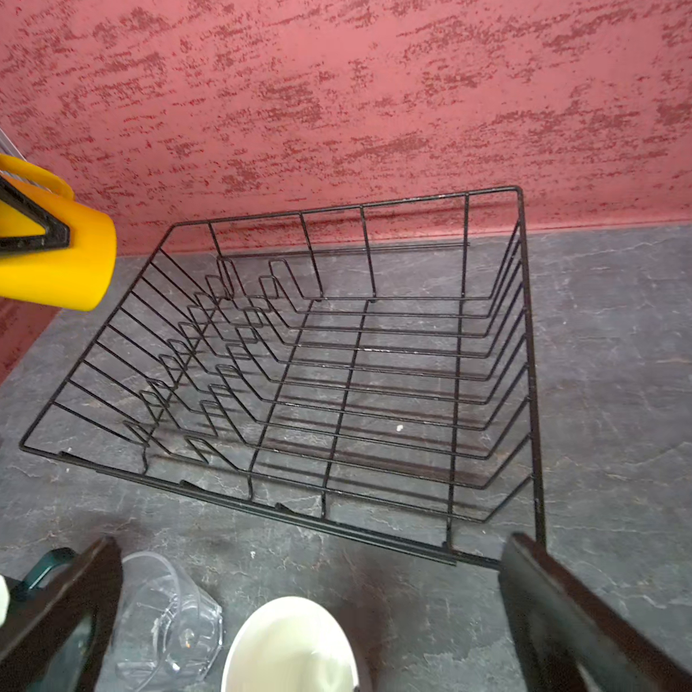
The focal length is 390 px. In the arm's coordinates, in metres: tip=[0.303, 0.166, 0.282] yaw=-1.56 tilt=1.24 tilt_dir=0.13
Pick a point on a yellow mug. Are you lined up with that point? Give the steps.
Yellow mug: pixel (27, 281)
Going straight down, the gripper lands at: (423, 675)
Gap right in the image ≈ -0.221 m
Gap up in the image ≈ 0.195 m
Image right, in the arm's axes = (cos(yaw), sin(yaw)) = (cos(-1.56), sin(-1.56)) = (0.011, -1.000)
Image up, in the arm's axes = (-sin(yaw), cos(yaw)) = (1.000, 0.011)
Move = gap right * image right + gap up * image up = -0.221 * (0.011, -1.000) + 0.195 * (1.000, 0.011) = (0.193, 0.223) m
Goal = tip + move = (0.303, 0.166) + (0.193, 0.223) = (0.496, 0.389) m
Distance to move = sqrt(0.193^2 + 0.223^2) = 0.295 m
Lined up (within 0.02 m)? 0.295 >= 0.02, so no
